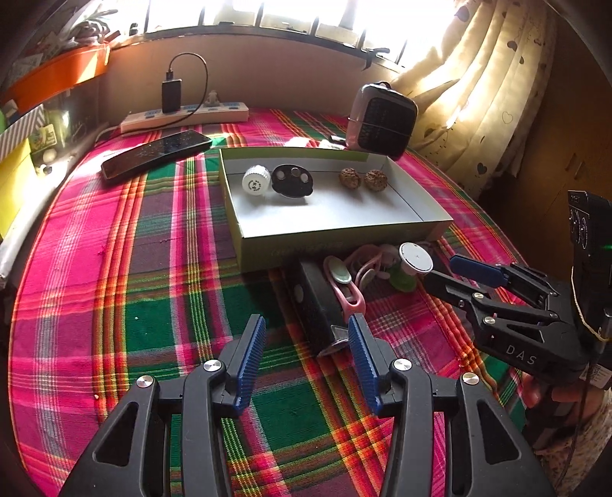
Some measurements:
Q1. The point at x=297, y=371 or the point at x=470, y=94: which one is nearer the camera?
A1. The point at x=297, y=371.

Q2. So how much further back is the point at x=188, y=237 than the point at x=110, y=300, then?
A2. ~5.5 cm.

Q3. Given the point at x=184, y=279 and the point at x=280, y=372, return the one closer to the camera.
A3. The point at x=280, y=372.

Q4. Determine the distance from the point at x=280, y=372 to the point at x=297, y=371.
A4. ~1.1 cm.

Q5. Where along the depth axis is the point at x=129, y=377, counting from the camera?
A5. ~10.1 cm.

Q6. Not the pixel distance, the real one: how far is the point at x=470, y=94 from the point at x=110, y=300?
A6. ~90.5 cm.

